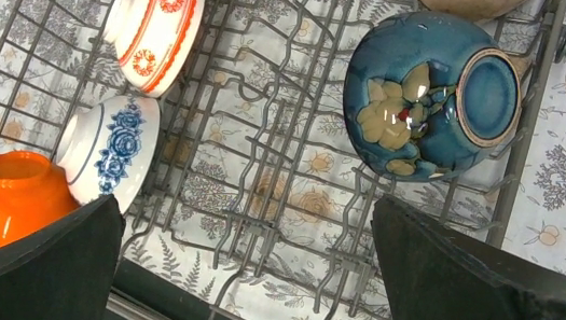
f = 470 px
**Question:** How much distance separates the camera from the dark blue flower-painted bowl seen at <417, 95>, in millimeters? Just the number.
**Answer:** 285

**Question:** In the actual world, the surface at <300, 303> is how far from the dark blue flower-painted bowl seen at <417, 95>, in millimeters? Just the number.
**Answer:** 202

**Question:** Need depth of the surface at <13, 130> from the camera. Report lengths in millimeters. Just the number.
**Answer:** 508

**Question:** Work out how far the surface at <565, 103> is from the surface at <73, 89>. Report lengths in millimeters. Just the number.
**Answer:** 467

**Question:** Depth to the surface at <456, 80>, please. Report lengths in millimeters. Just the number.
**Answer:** 280

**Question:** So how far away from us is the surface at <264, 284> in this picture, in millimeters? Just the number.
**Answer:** 403

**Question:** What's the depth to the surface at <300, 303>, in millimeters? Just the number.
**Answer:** 392

